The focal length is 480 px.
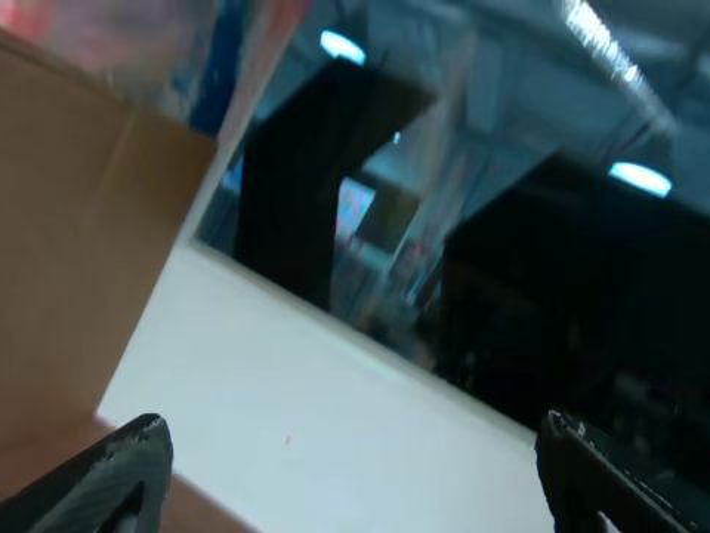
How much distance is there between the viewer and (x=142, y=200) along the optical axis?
669 mm

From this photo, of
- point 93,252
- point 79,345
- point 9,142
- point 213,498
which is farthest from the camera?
point 213,498

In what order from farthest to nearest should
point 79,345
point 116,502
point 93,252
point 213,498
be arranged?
1. point 213,498
2. point 79,345
3. point 93,252
4. point 116,502

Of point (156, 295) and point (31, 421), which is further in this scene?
point (156, 295)

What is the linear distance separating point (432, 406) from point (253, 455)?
0.326 m

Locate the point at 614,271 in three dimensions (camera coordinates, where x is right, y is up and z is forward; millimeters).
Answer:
(510, -10, 938)

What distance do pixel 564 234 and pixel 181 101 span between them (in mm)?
743

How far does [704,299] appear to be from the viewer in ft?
2.981

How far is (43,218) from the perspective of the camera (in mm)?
553

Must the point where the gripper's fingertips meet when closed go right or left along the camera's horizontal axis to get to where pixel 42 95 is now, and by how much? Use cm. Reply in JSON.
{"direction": "left", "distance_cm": 30.9}

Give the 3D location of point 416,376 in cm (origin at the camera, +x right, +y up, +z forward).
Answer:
(10.1, -18.2, 79.4)

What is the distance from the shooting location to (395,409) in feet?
2.599

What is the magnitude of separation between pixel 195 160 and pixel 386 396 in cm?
47.8

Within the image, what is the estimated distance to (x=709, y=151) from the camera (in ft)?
6.364

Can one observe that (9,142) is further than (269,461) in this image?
No

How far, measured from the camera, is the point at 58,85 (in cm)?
48.2

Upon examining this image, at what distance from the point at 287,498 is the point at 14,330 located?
1.623 feet

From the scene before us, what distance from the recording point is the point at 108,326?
772mm

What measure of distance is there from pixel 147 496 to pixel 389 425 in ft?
2.445

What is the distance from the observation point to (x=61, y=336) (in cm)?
69.3

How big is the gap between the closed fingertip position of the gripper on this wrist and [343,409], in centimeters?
74.6

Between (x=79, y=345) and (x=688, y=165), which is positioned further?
(x=688, y=165)

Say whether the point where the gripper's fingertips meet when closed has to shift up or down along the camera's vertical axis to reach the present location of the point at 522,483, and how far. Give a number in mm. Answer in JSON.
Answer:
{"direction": "down", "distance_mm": 301}

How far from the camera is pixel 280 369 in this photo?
84.5 cm

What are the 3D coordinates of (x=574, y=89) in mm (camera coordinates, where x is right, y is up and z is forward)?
(901, 725, 1960)

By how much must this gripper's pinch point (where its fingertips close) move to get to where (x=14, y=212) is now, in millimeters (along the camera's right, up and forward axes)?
(-368, 92, 420)

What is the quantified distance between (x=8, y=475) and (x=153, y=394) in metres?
0.248
